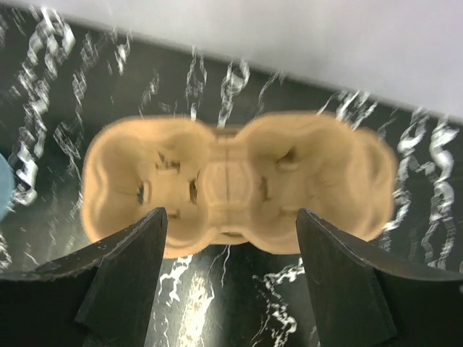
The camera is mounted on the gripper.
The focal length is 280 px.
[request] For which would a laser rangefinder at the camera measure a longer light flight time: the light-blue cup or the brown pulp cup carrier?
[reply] The light-blue cup.
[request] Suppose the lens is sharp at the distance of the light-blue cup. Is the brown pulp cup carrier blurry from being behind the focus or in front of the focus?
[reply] In front of the focus.
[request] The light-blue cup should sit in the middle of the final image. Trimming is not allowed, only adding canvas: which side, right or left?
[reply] Left.
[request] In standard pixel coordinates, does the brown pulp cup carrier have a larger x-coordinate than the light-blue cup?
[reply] Yes.
